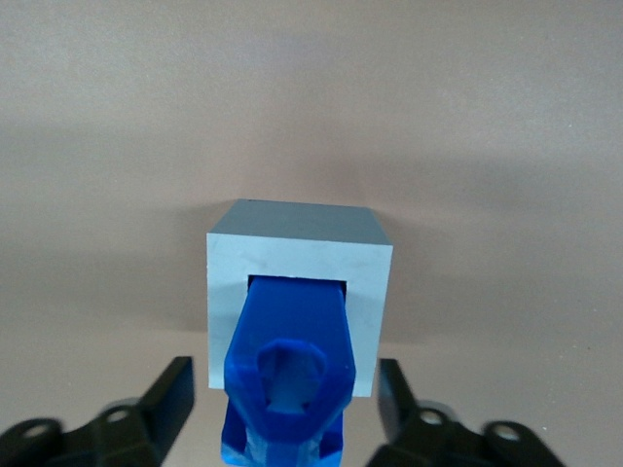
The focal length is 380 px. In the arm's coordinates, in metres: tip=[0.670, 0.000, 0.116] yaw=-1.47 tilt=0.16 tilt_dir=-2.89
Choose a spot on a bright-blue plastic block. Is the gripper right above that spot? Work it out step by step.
Bright-blue plastic block: pixel (288, 360)
Going straight down, the gripper lands at: (292, 362)
Gap right in the picture ≈ -0.001 m
Gap up in the picture ≈ 0.010 m
Picture right, in the arm's axes = (cos(yaw), sin(yaw)) = (cos(-1.47), sin(-1.47)) = (0.101, -0.995)
Picture up, in the arm's axes = (-sin(yaw), cos(yaw)) = (0.995, 0.101)
Move = gap right × picture right + gap up × picture up = -0.001 × (0.101, -0.995) + 0.010 × (0.995, 0.101) = (0.010, 0.002) m
New position = tip + move = (0.670, 0.000) + (0.010, 0.002) = (0.680, 0.002) m
Distance to move = √(0.010² + 0.002²) = 0.010 m
Lined up (within 0.02 m)? 0.010 < 0.02, so yes
